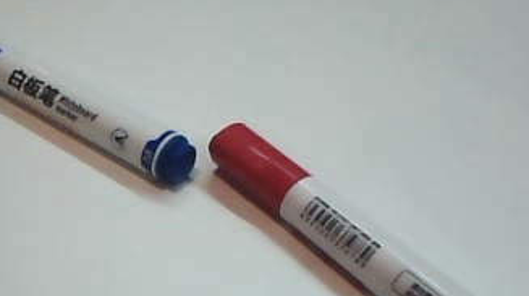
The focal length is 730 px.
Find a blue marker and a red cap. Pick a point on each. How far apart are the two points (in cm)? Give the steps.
Blue marker: at (149, 148), depth ≈ 22.4 cm
Red cap: at (258, 169), depth ≈ 21.8 cm
Offset across the image ≈ 3.3 cm
Depth offset = 22.4 - 21.8 = 0.6 cm
Distance = √(offset across the image² + depth offset²) = √(3.3² + 0.6²) = 3.4 cm
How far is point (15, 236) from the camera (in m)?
0.220
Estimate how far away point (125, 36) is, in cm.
28.4
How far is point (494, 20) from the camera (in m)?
0.283
